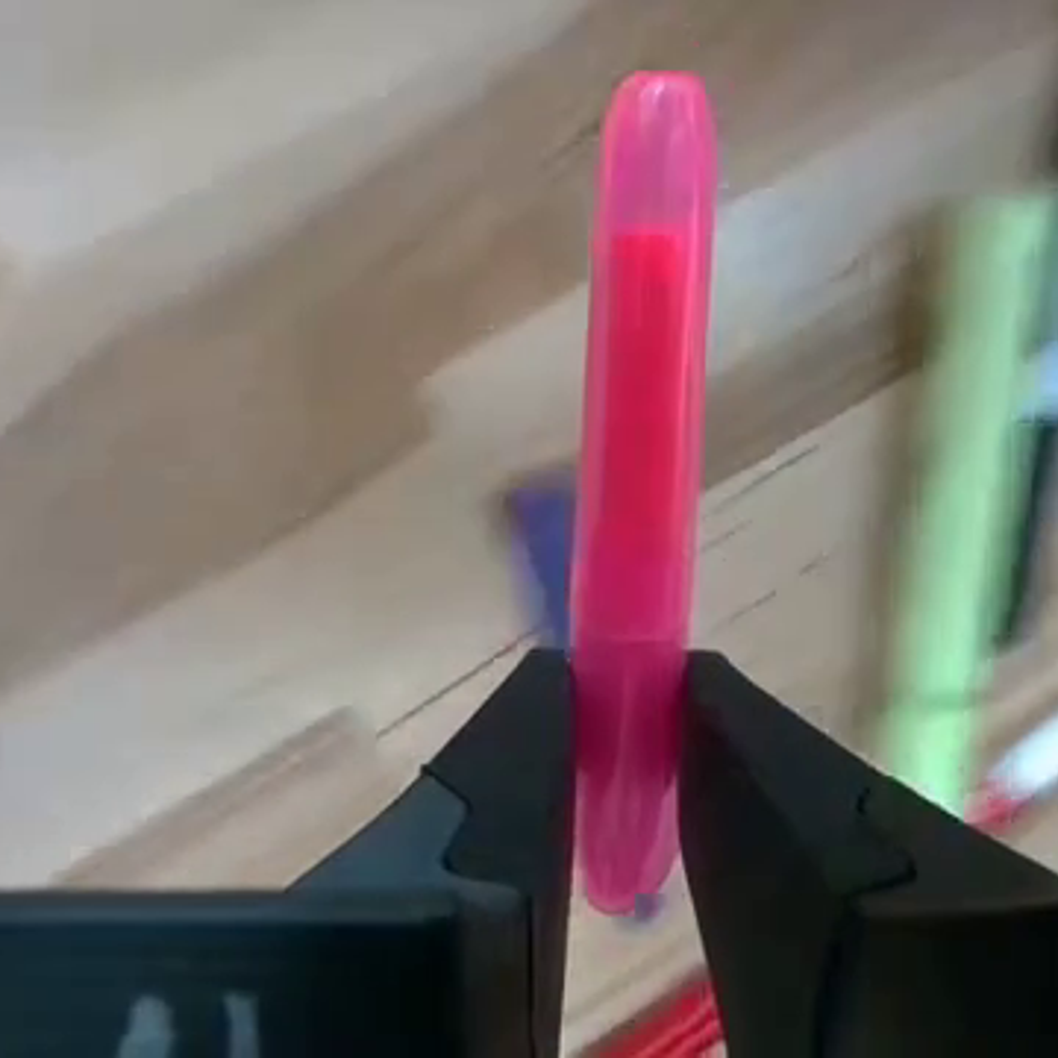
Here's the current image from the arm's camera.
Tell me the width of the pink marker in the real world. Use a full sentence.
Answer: From the image, the width of the pink marker is estimated at 1.2 cm.
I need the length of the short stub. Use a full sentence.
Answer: Based on the photo, the length of the short stub is estimated at 8.3 cm.
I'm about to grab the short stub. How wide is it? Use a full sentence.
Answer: The short stub is roughly 1.2 cm across.
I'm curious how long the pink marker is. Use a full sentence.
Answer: Based on the photo, the length of the pink marker is estimated at 8.2 cm.
